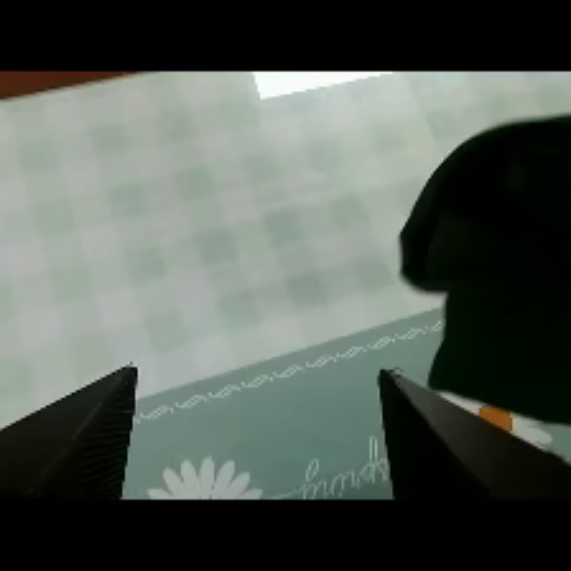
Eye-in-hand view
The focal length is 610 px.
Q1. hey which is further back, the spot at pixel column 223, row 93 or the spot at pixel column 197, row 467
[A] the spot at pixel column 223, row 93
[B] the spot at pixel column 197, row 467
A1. [A]

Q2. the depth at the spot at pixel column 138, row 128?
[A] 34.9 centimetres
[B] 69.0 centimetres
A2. [B]

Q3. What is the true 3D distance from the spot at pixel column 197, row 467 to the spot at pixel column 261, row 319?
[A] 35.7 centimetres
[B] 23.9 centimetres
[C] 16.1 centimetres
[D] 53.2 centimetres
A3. [C]

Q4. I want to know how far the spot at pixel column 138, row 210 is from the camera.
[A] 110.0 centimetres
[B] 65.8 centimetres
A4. [B]

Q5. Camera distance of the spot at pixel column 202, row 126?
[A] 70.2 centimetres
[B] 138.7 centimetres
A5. [A]

